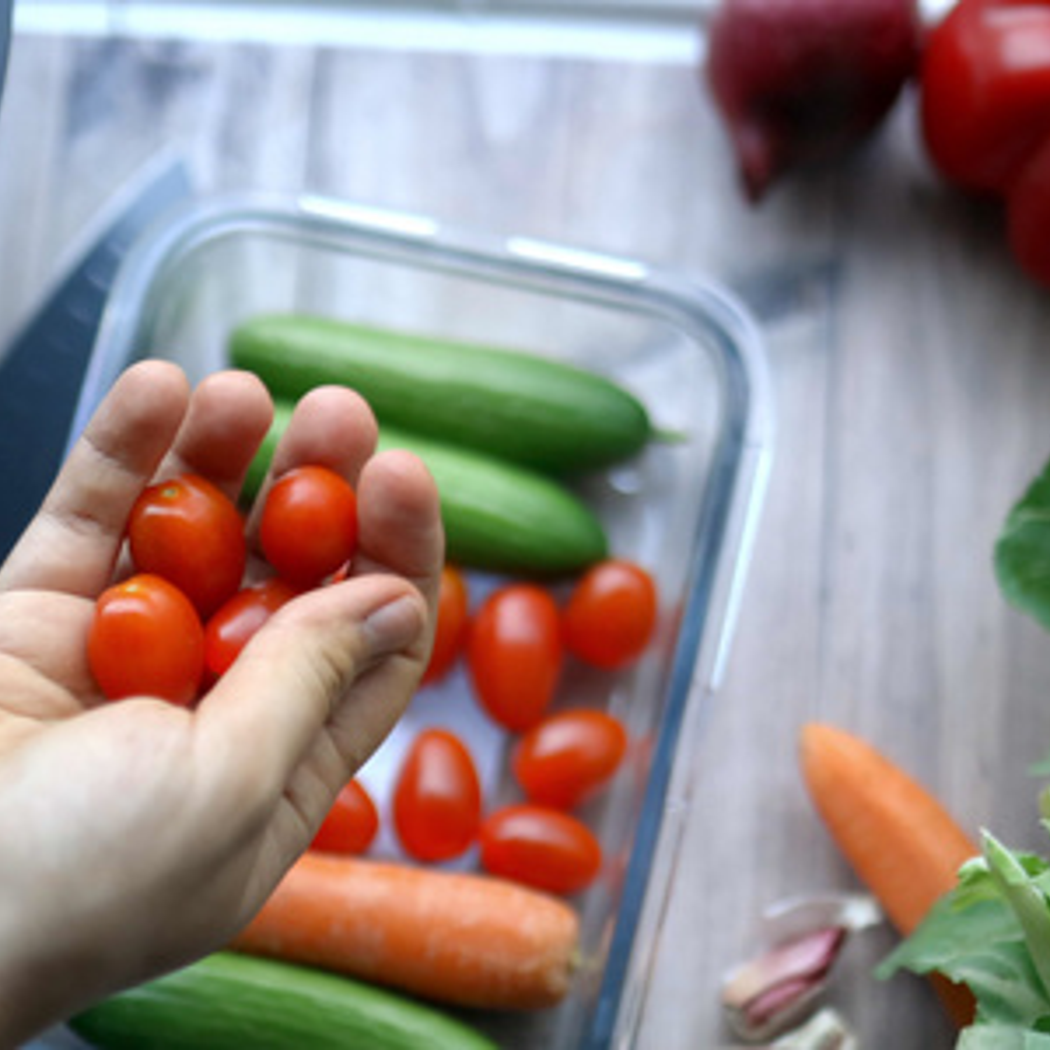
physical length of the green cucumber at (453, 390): 12.5 cm
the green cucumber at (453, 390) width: 2.8 cm
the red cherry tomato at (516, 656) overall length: 4.1 cm
